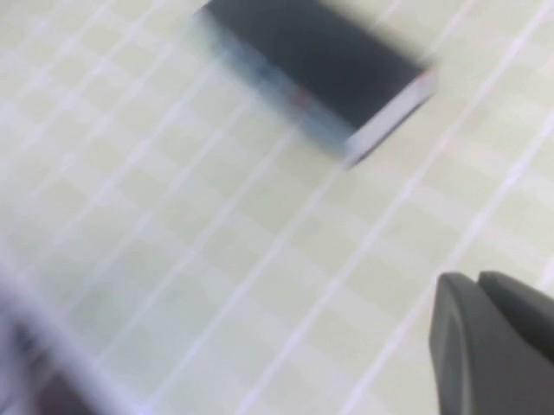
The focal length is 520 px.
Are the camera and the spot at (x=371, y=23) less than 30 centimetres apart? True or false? false
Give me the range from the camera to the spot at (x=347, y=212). 36.5 centimetres
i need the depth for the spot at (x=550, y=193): 33.7 centimetres
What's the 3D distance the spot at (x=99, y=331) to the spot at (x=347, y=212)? 19.0 centimetres
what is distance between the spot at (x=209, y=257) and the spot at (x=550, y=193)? 22.7 centimetres
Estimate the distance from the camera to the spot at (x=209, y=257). 36.6 centimetres
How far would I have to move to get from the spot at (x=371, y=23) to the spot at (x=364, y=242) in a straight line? 19.1 centimetres
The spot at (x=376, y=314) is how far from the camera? 33.2 centimetres
